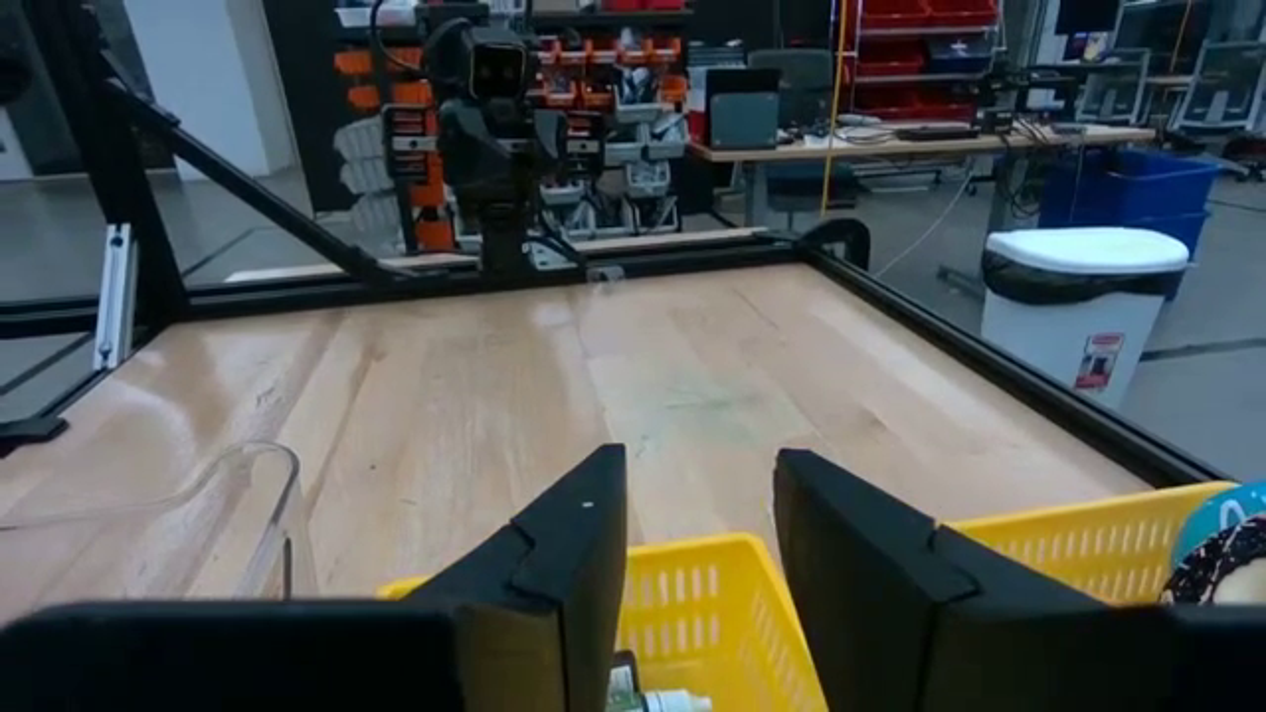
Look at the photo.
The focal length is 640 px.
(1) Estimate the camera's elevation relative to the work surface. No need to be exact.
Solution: ~241 mm.
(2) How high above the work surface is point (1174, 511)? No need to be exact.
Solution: ~50 mm.
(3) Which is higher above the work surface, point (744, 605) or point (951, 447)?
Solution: Point (744, 605).
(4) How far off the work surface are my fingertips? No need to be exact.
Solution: ~177 mm.
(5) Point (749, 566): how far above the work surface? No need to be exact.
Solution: ~50 mm.
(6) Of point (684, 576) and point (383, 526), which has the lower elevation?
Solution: Point (383, 526).
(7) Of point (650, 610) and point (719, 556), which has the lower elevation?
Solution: Point (650, 610).
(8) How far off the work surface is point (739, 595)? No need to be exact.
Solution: ~35 mm.
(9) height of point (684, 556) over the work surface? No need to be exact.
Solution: ~52 mm.
